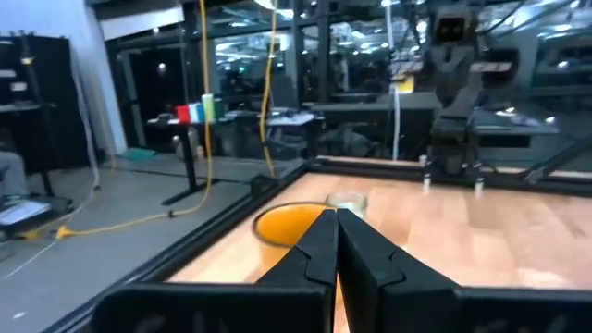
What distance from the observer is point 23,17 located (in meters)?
3.67

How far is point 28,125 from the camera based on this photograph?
11.264 feet

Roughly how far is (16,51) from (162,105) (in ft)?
5.38

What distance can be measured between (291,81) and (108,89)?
10.614ft

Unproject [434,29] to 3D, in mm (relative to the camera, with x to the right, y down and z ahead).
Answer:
(214, -223, 469)

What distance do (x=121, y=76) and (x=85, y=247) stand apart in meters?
3.24

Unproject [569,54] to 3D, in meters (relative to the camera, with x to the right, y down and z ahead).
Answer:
(2.568, -1.103, 2.815)

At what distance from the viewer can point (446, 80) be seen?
1.420ft

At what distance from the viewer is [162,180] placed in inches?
147.25

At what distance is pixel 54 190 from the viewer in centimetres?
354.5

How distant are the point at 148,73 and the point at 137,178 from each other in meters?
1.64

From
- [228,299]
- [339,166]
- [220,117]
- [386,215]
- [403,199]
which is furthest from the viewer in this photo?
[220,117]

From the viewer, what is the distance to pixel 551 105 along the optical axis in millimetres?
2966

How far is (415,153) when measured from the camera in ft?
3.47

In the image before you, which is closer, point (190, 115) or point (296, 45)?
point (190, 115)

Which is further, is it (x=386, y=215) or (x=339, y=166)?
(x=339, y=166)

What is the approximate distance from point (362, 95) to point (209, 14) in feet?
11.57

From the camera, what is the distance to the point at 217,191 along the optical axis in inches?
129.88

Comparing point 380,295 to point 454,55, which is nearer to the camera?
point 380,295

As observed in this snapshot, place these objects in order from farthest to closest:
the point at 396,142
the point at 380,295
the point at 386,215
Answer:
the point at 396,142 → the point at 386,215 → the point at 380,295

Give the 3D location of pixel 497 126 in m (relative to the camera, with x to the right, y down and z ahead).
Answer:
(0.679, -0.151, 1.015)

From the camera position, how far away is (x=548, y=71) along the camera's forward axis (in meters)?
2.92

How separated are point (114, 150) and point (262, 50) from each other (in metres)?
2.84
